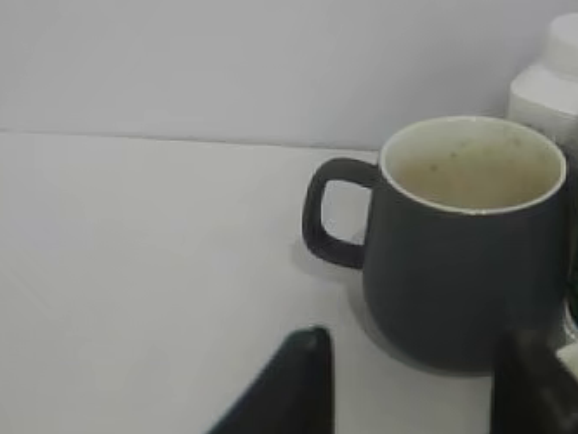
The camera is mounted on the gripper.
- true distance pixel (68, 150) to pixel (415, 386): 11.0 inches
- camera depth of pixel (391, 304): 14.0 inches
- excess range of pixel (68, 150) relative to pixel (106, 301): 4.7 inches
- distance pixel (427, 18) to pixel (106, 301): 9.1 inches
- pixel (427, 18) z-depth: 18.8 inches
